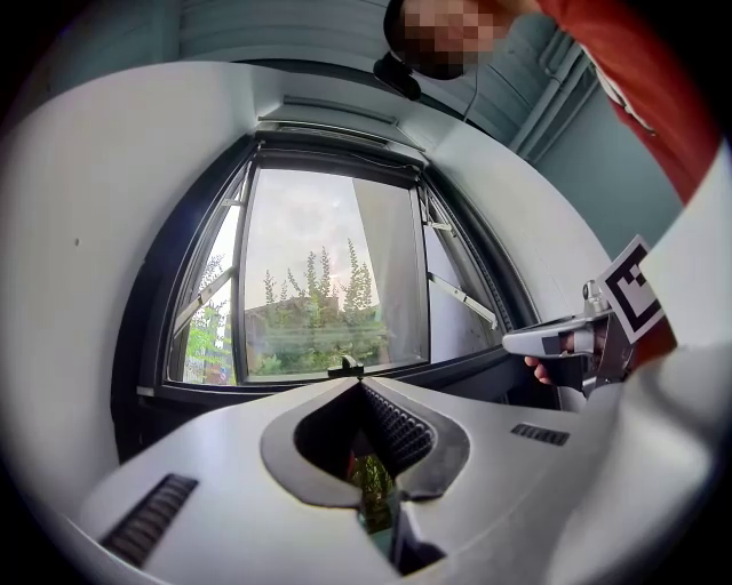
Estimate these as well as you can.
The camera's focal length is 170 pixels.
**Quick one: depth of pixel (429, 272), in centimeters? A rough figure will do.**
66

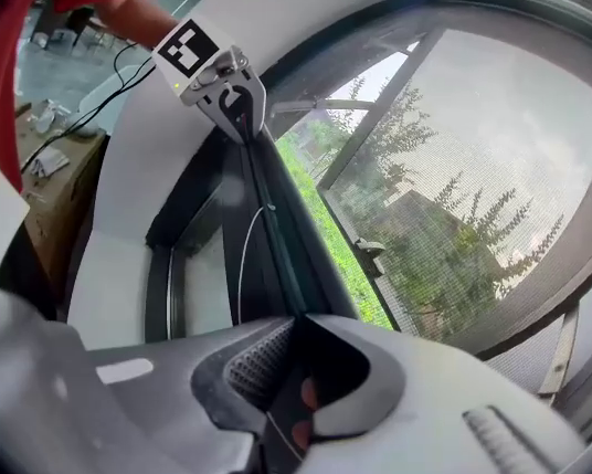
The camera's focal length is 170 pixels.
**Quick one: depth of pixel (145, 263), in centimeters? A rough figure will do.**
58

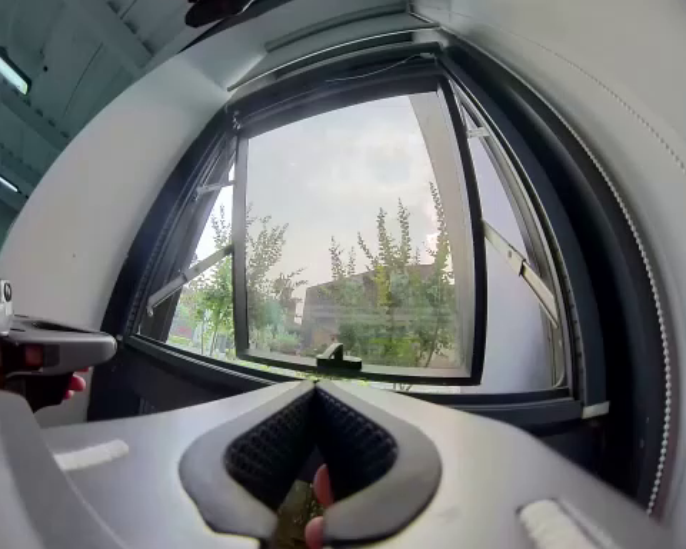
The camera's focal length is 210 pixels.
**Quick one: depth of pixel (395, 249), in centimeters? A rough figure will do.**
54

